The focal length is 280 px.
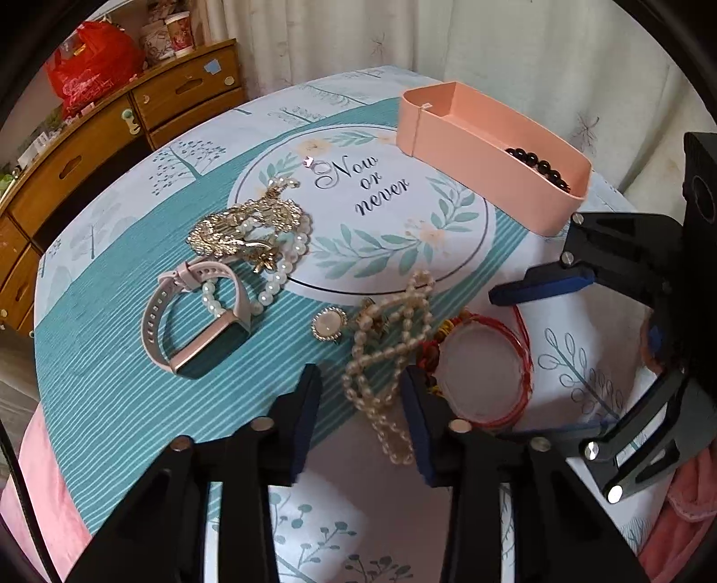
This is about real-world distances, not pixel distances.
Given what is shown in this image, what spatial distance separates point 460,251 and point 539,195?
7.6cm

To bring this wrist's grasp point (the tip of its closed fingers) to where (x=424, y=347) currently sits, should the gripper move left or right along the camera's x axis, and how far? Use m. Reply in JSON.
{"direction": "right", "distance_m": 0.033}

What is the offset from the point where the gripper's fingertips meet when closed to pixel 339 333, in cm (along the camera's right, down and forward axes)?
(-0.8, -2.0, 0.5)

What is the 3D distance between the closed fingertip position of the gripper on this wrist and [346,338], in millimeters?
20

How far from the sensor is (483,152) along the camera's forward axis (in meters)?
0.16

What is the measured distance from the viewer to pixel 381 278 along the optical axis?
15.5cm

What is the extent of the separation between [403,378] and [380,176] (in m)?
0.15

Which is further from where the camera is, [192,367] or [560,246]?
[560,246]

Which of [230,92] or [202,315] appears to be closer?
[202,315]

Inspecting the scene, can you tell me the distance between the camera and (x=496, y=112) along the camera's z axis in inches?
8.65

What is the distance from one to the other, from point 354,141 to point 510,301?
0.19 metres

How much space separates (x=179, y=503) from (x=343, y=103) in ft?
1.21

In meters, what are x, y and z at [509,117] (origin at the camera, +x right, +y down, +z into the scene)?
(0.164, -0.201, 0.213)

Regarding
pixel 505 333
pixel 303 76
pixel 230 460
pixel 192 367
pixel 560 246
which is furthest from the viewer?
pixel 303 76

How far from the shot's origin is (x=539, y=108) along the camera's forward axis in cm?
26.9

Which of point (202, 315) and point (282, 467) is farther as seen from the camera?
point (202, 315)

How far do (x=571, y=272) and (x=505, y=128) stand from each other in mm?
222

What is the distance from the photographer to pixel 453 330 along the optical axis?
0.14 meters

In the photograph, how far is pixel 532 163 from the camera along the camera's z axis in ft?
0.71

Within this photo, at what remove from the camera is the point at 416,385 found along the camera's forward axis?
10.3 centimetres

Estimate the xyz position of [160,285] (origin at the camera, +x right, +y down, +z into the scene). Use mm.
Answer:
(-110, -10, 125)

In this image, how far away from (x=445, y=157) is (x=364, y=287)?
0.13 meters

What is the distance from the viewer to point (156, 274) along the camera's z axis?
15.3cm

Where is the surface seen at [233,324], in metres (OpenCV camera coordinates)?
(-0.056, 0.009, 0.117)

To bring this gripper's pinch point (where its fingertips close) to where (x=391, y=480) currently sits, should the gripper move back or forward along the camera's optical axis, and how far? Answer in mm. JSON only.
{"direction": "back", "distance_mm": 24}

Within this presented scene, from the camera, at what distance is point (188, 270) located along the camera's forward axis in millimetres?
129

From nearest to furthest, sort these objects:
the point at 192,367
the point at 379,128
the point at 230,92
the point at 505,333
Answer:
1. the point at 192,367
2. the point at 505,333
3. the point at 379,128
4. the point at 230,92
